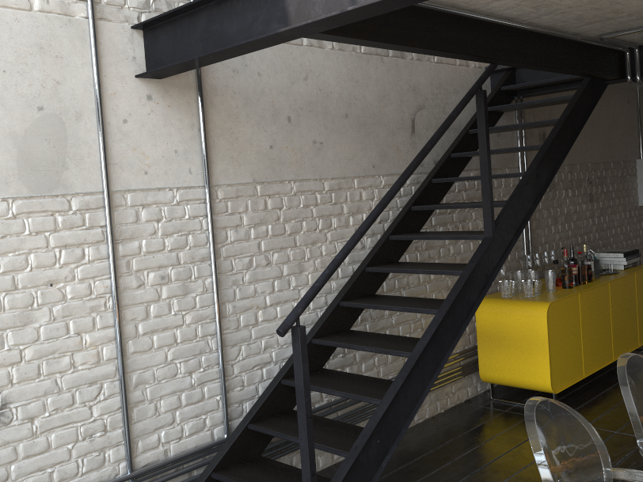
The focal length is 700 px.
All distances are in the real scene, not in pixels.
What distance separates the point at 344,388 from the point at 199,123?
1.50 m

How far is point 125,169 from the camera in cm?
323

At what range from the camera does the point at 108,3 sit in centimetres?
316

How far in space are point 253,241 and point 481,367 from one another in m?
2.30

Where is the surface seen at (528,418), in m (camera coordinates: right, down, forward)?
(0.64, 0.55, 2.22)

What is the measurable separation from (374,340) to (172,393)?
106 centimetres

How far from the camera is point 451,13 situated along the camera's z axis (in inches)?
132

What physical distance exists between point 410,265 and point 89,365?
1881 mm

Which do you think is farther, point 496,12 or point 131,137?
point 496,12

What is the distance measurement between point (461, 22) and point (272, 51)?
42.3 inches

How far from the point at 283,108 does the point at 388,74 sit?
1030mm

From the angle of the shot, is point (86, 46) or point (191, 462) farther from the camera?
point (191, 462)

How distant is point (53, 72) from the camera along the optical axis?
297 cm

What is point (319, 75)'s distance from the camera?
165 inches

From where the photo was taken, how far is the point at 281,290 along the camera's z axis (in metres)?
3.96

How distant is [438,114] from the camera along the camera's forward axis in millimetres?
5084

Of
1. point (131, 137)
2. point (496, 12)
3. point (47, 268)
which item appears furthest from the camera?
point (496, 12)

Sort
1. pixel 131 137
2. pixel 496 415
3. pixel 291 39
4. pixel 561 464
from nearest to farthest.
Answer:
1. pixel 561 464
2. pixel 291 39
3. pixel 131 137
4. pixel 496 415

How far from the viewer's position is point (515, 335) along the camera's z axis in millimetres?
5027

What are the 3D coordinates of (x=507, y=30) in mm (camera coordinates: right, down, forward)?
(984, -1118, 3734)

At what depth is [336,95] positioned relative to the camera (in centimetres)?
429

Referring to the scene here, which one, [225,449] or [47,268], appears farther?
[225,449]

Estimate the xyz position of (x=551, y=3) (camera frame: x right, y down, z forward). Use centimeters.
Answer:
(111, -115, 341)
